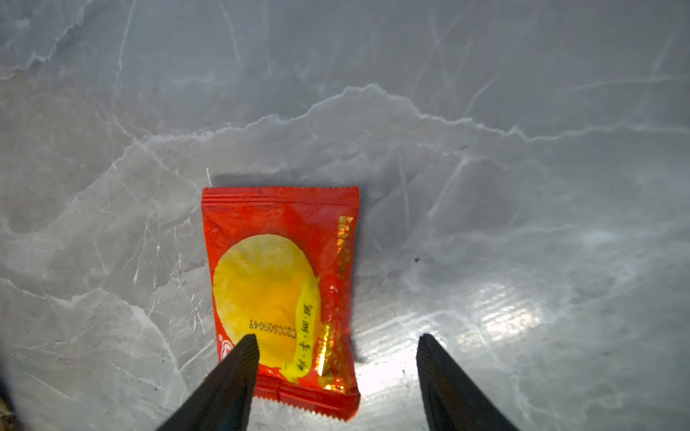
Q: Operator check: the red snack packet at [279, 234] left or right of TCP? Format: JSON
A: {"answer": "left"}
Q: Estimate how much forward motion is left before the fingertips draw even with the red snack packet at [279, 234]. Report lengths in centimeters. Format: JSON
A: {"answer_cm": 3.7}
